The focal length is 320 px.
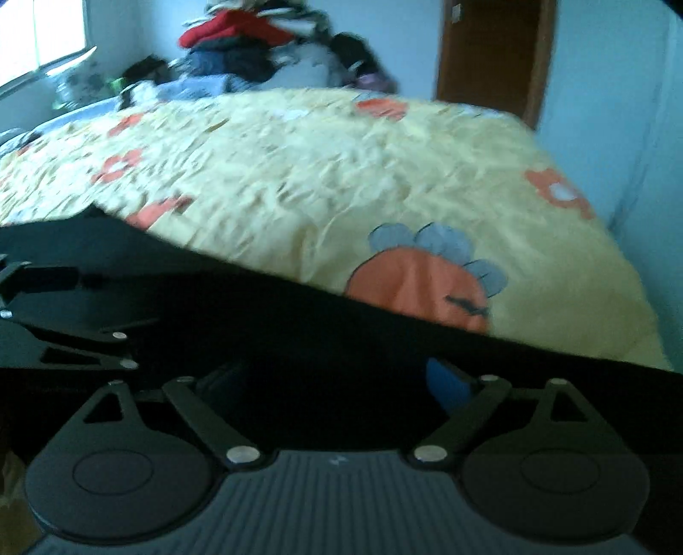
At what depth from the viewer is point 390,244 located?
0.22m

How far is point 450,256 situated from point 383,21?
2.37 m

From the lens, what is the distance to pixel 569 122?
2.493 ft

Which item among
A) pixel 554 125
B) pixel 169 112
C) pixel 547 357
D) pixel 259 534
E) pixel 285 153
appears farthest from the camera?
pixel 554 125

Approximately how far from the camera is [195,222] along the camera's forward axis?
0.25 m

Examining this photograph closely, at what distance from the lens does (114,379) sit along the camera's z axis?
93 millimetres

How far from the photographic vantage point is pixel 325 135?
0.38 meters

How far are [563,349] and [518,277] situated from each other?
6.2cm

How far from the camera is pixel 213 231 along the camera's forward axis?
241 mm

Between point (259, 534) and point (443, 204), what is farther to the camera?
point (443, 204)

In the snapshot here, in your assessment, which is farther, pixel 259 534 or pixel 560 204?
pixel 560 204

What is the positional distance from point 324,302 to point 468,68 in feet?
7.91

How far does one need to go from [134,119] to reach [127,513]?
826 millimetres

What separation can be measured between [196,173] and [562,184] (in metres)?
0.43

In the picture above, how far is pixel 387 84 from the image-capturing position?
1867 millimetres

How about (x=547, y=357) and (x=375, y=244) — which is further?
(x=375, y=244)

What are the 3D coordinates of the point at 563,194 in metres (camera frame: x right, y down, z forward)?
(0.249, -0.102, 0.278)

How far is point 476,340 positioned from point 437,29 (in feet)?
8.05

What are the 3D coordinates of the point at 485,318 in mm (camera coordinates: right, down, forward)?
(88, 19, 177)

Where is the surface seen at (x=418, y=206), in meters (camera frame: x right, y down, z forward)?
(0.068, -0.067, 0.258)

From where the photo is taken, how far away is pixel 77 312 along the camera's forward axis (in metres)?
0.17

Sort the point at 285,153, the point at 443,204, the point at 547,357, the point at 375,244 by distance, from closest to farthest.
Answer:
the point at 547,357 < the point at 375,244 < the point at 443,204 < the point at 285,153

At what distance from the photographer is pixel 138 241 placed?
228mm
